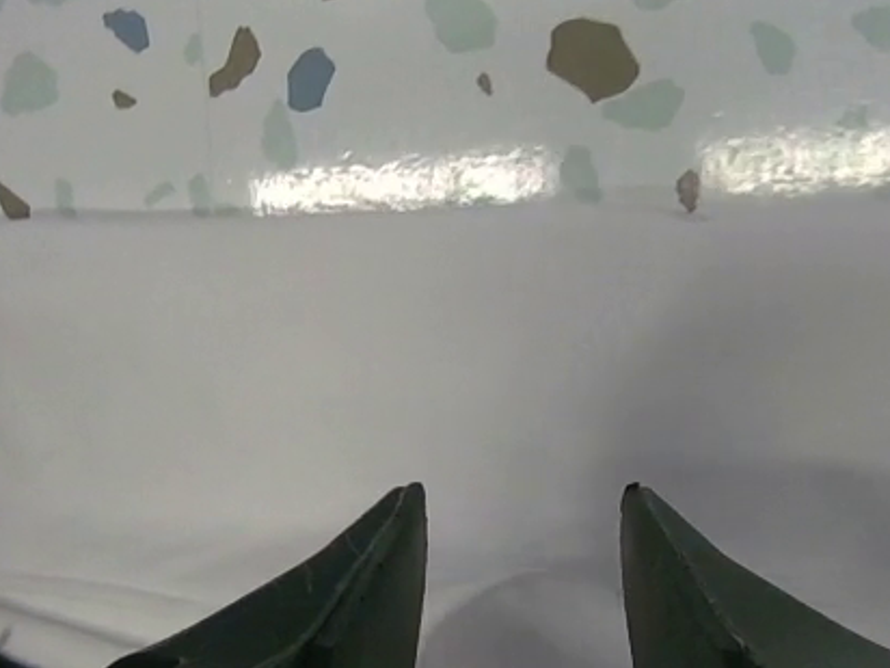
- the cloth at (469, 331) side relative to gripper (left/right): Left
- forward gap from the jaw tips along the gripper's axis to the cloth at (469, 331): 0.063 m
